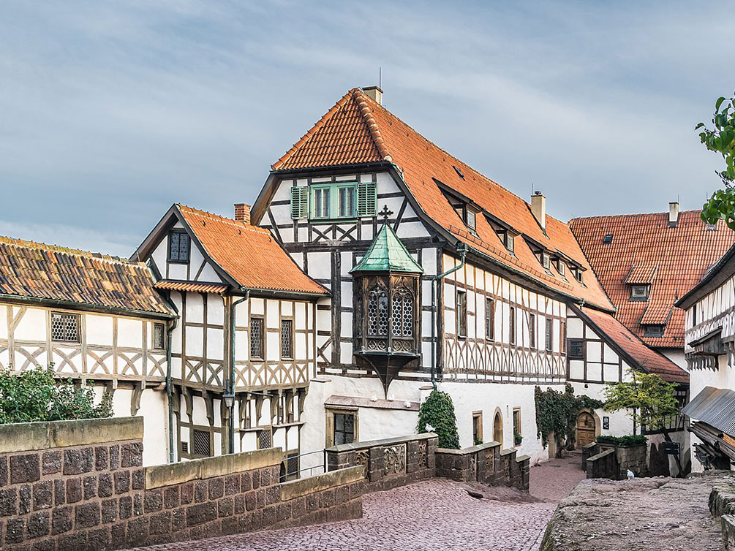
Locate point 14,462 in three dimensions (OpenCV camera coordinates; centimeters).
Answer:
(-311, 165, 770)

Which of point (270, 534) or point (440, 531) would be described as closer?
point (270, 534)

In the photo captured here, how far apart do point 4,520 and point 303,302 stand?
1600cm

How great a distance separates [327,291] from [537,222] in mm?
17013

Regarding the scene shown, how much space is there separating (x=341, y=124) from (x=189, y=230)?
6.14 metres

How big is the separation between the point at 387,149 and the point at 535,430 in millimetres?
11982

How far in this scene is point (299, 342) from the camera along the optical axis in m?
23.2

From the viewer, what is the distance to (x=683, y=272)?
133 feet

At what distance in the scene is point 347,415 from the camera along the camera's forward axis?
2349cm

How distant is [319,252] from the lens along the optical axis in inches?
954

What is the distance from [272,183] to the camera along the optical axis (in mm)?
24814

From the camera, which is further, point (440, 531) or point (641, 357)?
point (641, 357)

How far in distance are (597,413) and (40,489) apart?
28.5m

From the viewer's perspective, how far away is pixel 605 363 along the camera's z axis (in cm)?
3400

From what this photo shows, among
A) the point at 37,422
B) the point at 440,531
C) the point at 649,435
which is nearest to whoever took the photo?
the point at 37,422

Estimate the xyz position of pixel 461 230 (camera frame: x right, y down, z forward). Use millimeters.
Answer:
(2664, -1271, 24577)

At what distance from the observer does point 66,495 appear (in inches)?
321

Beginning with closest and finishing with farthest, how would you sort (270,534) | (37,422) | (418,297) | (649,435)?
(37,422)
(270,534)
(418,297)
(649,435)

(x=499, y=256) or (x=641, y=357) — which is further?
(x=641, y=357)

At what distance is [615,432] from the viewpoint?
33097 mm

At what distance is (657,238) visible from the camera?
4272cm

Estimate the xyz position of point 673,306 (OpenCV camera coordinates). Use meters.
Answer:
(13.41, 1.36, 38.04)

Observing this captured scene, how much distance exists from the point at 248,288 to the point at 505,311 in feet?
32.9
